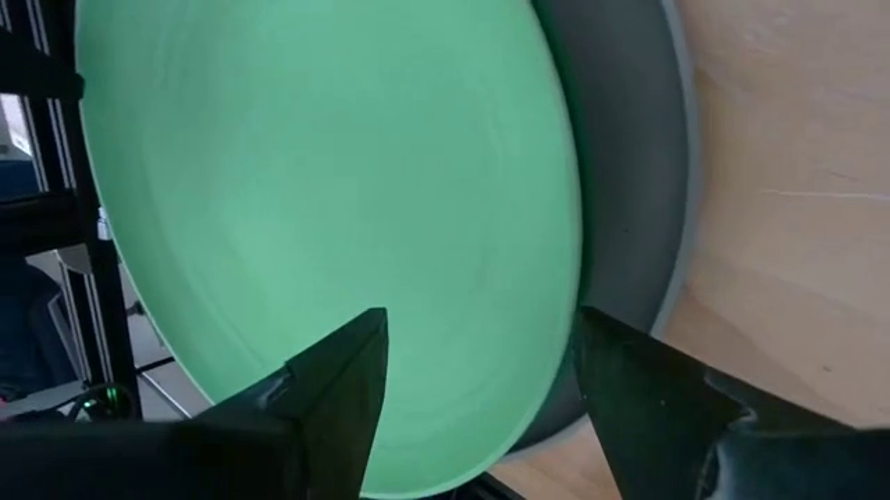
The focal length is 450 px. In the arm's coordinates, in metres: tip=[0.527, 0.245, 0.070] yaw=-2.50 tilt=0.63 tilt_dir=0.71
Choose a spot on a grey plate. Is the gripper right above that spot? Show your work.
Grey plate: at (613, 36)
Spot straight below the gripper: (572, 247)
Error right in the image ≈ 0.004 m
Error up in the image ≈ 0.066 m
Image right, in the arm's axes = (cos(yaw), sin(yaw)) = (cos(-2.50), sin(-2.50)) = (-0.801, -0.598)
Image up, in the arm's axes = (-sin(yaw), cos(yaw)) = (0.598, -0.801)
Move = error right · image right + error up · image up = 0.004 · (-0.801, -0.598) + 0.066 · (0.598, -0.801) = (0.036, -0.055) m
New position = tip + move = (0.527, 0.245) + (0.036, -0.055) = (0.563, 0.190) m
Length of the move = √(0.036² + (-0.055)²) = 0.066 m
Lined up (within 0.02 m)? 0.066 ≥ 0.02, so no
